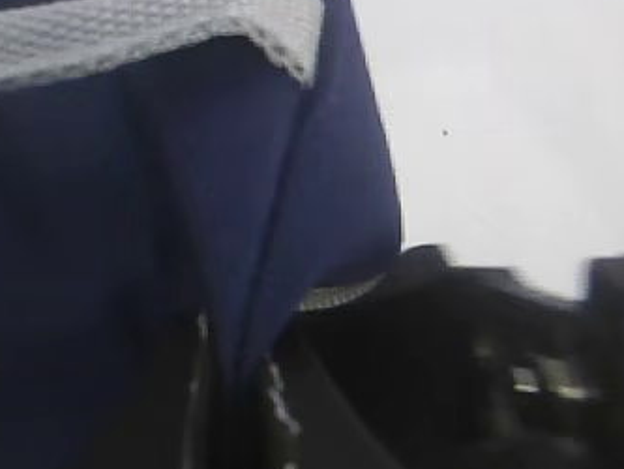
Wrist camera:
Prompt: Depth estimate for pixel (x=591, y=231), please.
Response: I'd say 73.9 centimetres.

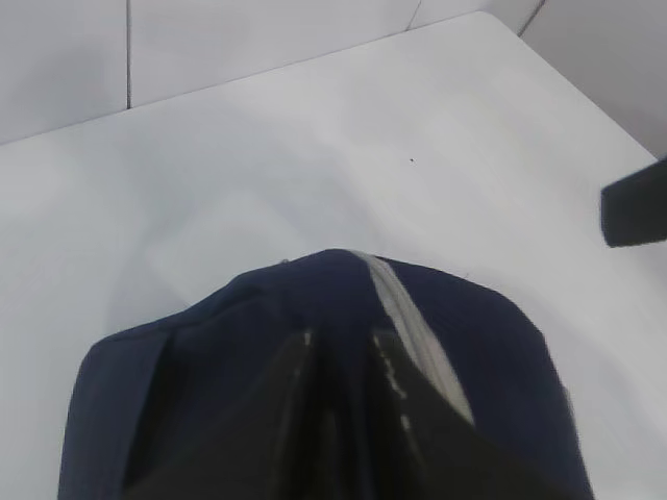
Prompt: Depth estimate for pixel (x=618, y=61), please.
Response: I'd say 85.8 centimetres.

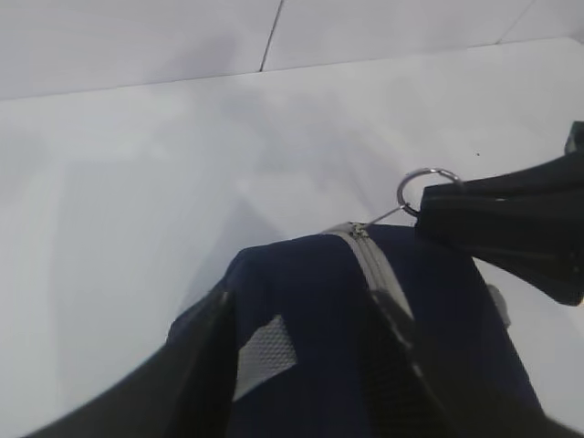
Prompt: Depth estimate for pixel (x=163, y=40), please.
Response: I'd say 44.1 centimetres.

